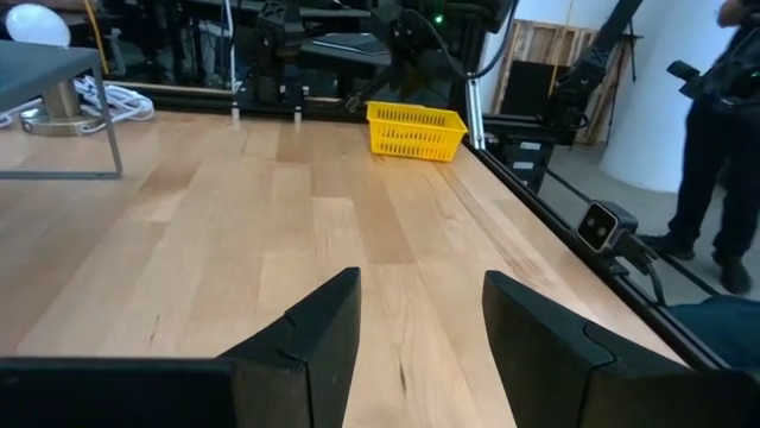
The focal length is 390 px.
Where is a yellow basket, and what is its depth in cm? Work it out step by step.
Position in the image: (416, 131)
Endpoints: (369, 126), (462, 137)
Size in the image = √((462 - 369)² + (137 - 126)²) = 94 px
Actual size ≈ 14.0 cm
Distance = focal length × actual size / size in the image = 390 × 14.0 / 94 = 58.1 cm
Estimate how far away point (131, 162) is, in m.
0.47
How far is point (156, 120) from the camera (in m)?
0.60
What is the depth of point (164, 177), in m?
0.44
